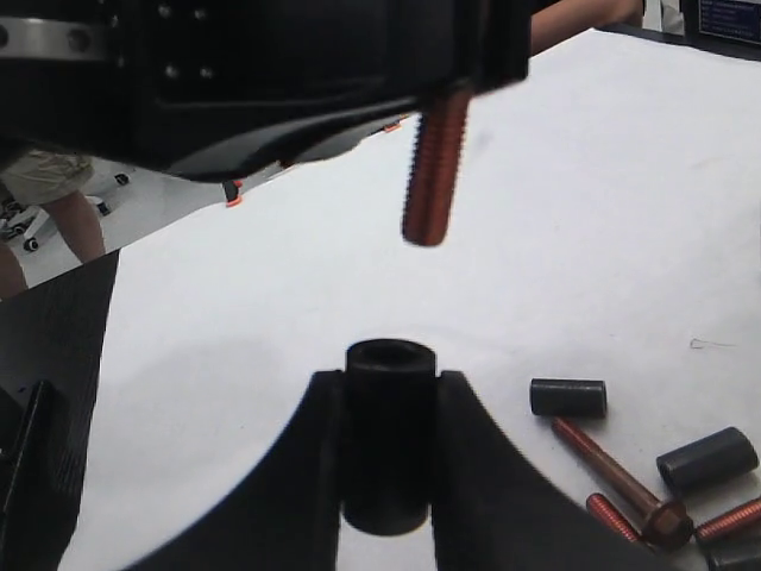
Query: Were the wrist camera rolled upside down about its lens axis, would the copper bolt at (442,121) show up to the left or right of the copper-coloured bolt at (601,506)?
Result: Right
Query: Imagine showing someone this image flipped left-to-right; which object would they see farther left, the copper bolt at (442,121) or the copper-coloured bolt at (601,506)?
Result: The copper-coloured bolt
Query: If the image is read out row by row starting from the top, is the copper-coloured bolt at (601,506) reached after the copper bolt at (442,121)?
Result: Yes
